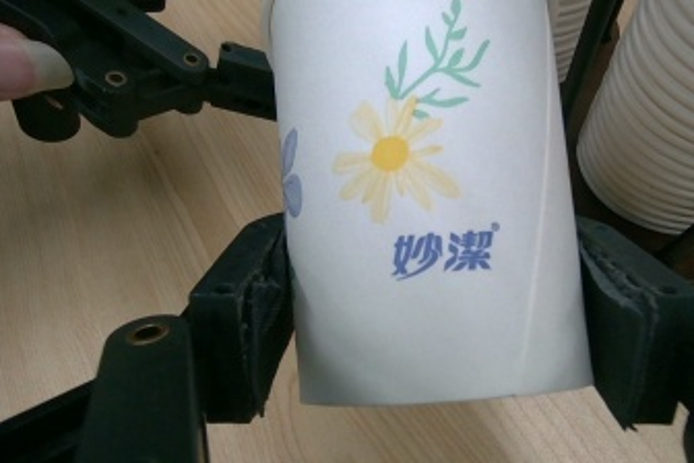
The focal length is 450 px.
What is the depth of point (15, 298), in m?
0.21
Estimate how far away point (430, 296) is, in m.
0.07
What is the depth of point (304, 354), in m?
0.08
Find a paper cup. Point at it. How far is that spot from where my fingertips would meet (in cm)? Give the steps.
Where the fingertips would meet: pixel (421, 240), depth ≈ 11.2 cm
Paper cup: pixel (428, 195), depth ≈ 7.2 cm
Forward = object depth - fingertip depth = 7.2 - 11.2 = -4.0 cm
Right of the fingertips ≈ -0.2 cm
Down from the fingertips ≈ -1.0 cm
Straight-line distance = √(forward² + right² + down²) = √((-4.0)² + (-0.2)² + (-1.0)²) = 4.1 cm
